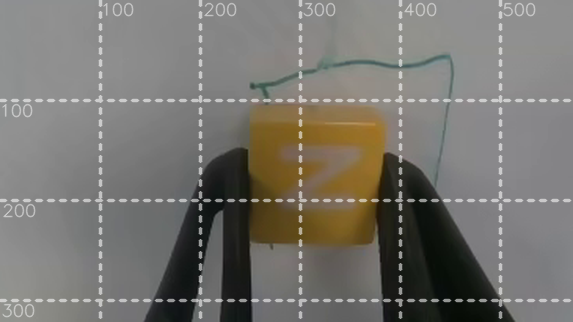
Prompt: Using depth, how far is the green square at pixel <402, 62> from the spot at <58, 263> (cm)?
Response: about 10.9 centimeters

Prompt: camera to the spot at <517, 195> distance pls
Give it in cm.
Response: about 14.7 centimeters

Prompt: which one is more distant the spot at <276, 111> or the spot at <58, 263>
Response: the spot at <58, 263>

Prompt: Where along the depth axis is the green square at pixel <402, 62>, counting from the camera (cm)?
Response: about 13.1 centimeters

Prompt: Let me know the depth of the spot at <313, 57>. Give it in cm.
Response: about 12.8 centimeters

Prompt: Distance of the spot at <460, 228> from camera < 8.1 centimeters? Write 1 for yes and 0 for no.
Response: 0

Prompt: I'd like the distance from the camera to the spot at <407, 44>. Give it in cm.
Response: about 12.9 centimeters

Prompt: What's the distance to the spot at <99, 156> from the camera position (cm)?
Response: about 13.2 centimeters

